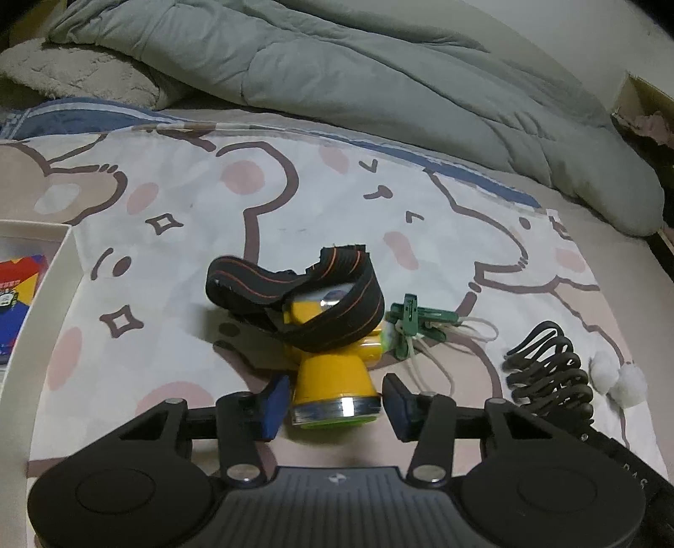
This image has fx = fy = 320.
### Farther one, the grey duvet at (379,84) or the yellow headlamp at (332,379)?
The grey duvet

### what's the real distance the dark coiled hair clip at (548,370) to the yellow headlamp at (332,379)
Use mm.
189mm

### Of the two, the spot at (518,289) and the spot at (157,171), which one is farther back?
The spot at (518,289)

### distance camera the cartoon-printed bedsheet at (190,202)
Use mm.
258mm

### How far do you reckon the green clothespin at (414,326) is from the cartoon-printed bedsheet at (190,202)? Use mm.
225mm

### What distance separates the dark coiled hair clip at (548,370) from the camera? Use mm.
210mm

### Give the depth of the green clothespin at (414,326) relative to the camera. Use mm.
222mm

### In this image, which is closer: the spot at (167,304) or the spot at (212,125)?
The spot at (167,304)

